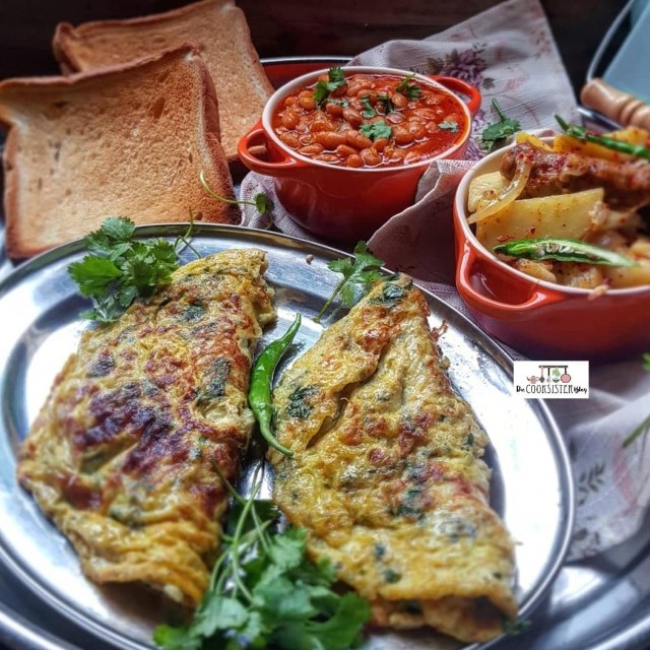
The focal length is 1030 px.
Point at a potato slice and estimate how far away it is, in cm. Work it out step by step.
Pixel: (540, 218)
Endpoints: (476, 233), (601, 200)
Apparent span = √((601 − 476)² + (233 − 200)²) = 129 px
Actual span ≈ 4.8 cm
Depth = focal length × actual span / apparent span = 1030 × 4.8 / 129 = 38.3 cm
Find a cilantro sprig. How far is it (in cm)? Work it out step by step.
Pixel: (122, 268)
Endpoints: (82, 295), (190, 225)
Apparent span = √((190 − 82)² + (295 − 225)²) = 129 px
Actual span ≈ 5.8 cm
Depth = focal length × actual span / apparent span = 1030 × 5.8 / 129 = 46.3 cm
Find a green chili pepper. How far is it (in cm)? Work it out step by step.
Pixel: (266, 383)
Endpoints: (262, 437), (296, 314)
Apparent span = √((296 − 262)² + (437 − 314)²) = 128 px
Actual span ≈ 5.6 cm
Depth = focal length × actual span / apparent span = 1030 × 5.6 / 128 = 45.1 cm
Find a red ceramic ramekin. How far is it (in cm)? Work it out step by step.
Pixel: (336, 184)
Endpoints: (275, 186), (468, 137)
Apparent span = √((468 − 275)² + (186 − 137)²) = 199 px
Actual span ≈ 9.9 cm
Depth = focal length × actual span / apparent span = 1030 × 9.9 / 199 = 51.2 cm
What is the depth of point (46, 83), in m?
0.553
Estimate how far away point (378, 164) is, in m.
0.493
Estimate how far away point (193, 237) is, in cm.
51.1
